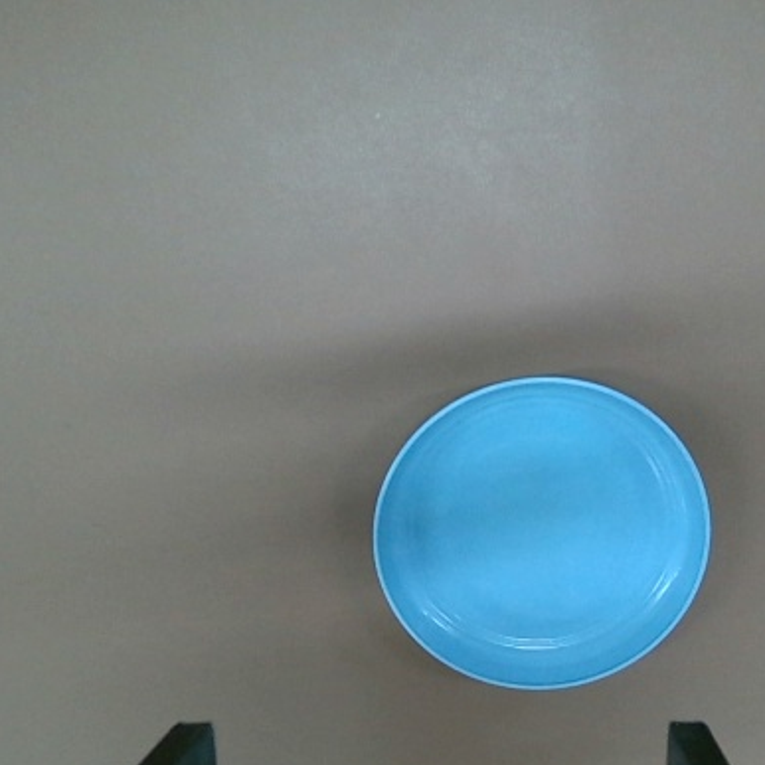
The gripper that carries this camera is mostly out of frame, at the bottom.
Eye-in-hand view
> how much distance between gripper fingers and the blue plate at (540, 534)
0.307 meters
